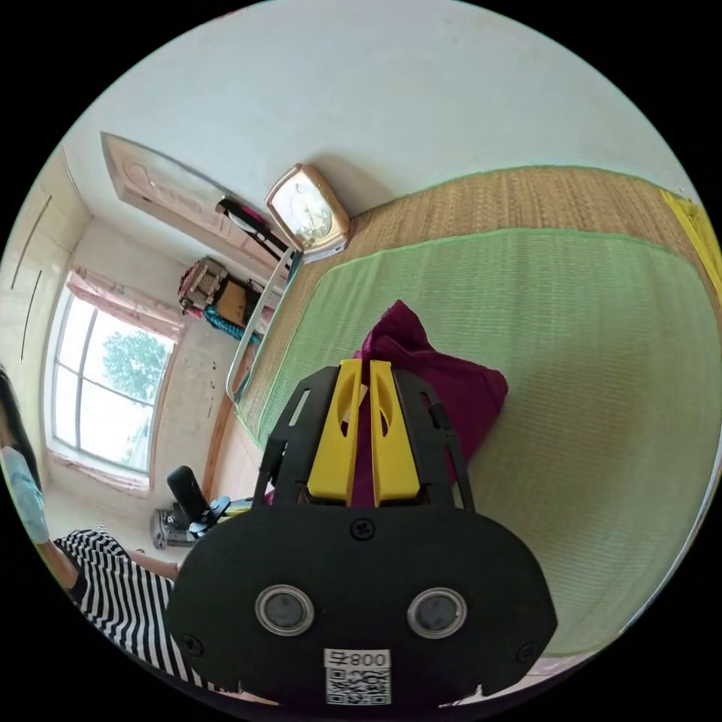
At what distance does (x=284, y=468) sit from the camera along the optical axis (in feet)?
0.206

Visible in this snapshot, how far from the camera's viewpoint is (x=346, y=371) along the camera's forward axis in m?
0.107

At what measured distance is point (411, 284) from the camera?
409 mm

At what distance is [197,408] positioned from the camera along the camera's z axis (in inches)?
79.26

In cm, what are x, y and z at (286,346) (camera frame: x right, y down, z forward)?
(-25.6, -6.6, 67.8)

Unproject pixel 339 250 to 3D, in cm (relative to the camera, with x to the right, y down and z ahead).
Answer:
(-8.3, -40.0, 66.8)

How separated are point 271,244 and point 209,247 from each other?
819mm

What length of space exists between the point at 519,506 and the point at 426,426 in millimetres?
238

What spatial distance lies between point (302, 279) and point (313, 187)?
14.11 inches

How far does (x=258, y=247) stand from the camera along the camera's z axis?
3.889 ft

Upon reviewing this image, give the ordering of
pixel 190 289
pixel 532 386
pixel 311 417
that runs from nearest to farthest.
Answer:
pixel 311 417, pixel 532 386, pixel 190 289

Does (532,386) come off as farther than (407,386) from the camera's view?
Yes

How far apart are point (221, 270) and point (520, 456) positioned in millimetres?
2113

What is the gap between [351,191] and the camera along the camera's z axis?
1.846 feet

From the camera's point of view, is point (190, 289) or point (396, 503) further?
point (190, 289)

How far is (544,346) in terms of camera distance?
0.220 m

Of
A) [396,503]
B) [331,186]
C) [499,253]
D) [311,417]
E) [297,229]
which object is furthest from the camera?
[297,229]

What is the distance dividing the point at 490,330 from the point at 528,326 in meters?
0.057

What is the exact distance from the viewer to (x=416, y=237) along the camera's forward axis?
1.455 ft

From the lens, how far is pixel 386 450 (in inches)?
2.80

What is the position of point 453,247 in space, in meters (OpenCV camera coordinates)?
(0.182, -0.241, 0.366)

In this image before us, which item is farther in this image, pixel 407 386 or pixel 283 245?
pixel 283 245

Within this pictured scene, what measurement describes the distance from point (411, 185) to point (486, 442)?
67.6cm
